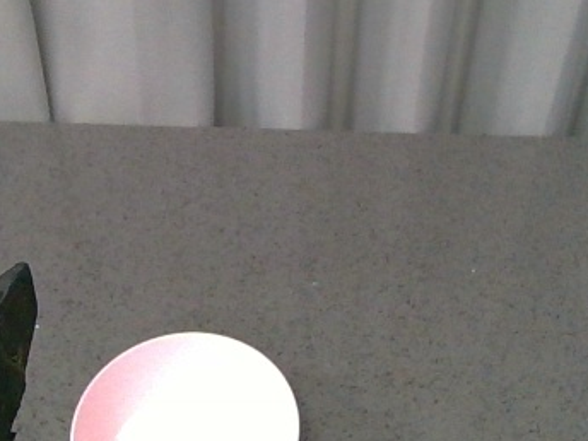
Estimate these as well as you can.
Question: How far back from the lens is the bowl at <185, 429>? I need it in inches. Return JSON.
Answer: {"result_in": 16.2}

